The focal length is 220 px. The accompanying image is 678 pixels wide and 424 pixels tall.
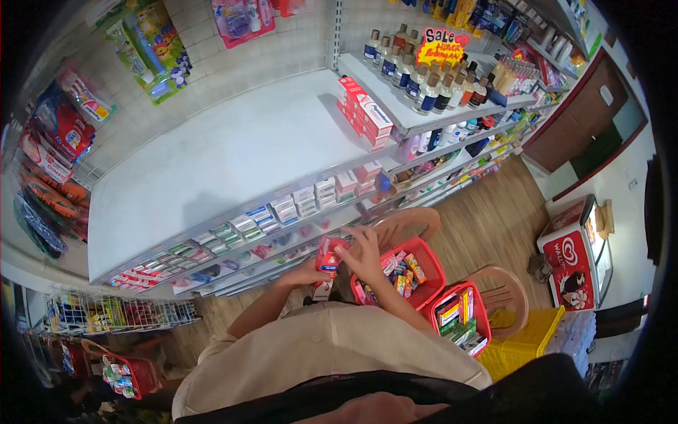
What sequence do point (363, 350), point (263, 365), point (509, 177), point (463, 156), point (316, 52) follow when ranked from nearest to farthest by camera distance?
point (263, 365)
point (363, 350)
point (316, 52)
point (463, 156)
point (509, 177)

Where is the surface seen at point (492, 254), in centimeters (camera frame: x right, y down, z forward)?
(139.6, 37.6, 144.9)

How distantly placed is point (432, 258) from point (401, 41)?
2.803 feet

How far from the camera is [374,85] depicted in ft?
1.50

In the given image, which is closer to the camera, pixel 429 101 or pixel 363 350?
pixel 363 350

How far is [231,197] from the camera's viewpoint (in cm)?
37.5

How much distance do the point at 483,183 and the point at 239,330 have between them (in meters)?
2.21

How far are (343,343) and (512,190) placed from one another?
2444 millimetres

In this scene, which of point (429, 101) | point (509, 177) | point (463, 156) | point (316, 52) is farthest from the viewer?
point (509, 177)

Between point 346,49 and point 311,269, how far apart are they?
647 millimetres

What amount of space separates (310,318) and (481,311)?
93.4cm

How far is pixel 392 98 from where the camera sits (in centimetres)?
44.0

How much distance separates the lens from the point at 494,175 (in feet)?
5.91

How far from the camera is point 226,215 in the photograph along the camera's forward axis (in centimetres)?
37.1

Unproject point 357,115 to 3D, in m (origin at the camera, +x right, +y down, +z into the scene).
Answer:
(0.056, -0.191, 0.406)

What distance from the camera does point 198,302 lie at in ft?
4.23

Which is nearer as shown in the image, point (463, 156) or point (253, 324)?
point (253, 324)

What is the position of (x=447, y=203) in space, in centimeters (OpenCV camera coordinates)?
(99.3, -6.0, 165.3)

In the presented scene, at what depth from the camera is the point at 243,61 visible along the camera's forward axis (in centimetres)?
42.9

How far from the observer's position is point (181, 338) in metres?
1.18

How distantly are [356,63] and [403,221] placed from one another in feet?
1.89

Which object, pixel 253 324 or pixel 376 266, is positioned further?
pixel 376 266

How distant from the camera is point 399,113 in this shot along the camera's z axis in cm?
42.0
